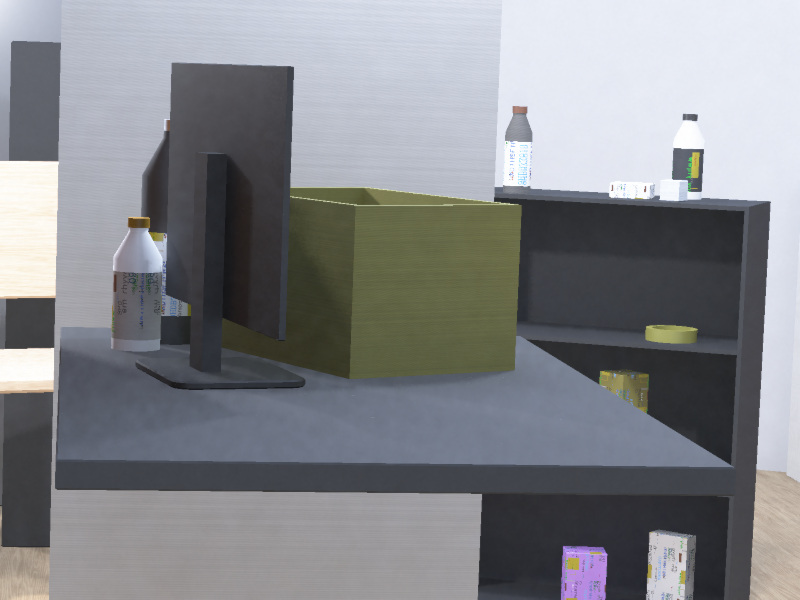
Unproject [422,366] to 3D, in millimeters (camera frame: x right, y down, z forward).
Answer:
(29, 86, 2909)

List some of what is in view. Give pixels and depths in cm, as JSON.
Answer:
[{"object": "bottle", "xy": [137, 290], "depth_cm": 303.7}]

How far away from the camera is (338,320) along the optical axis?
2.87 meters

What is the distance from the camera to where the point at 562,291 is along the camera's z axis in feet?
15.23

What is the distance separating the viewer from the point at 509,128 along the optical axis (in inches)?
174.27

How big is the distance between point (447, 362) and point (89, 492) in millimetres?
938

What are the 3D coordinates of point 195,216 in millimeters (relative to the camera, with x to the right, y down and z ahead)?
(-255, -104, 2813)

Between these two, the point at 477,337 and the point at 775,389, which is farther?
the point at 775,389

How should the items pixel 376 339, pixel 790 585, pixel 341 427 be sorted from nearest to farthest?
pixel 341 427 → pixel 376 339 → pixel 790 585

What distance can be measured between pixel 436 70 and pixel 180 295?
84.2cm

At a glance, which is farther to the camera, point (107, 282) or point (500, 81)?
point (500, 81)

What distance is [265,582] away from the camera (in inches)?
145.71

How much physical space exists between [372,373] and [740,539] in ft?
5.72

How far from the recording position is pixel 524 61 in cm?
638.5

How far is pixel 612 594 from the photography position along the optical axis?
4.64 m

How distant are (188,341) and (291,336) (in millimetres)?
234

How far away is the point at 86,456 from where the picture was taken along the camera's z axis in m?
2.22

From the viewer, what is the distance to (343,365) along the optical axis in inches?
112.59
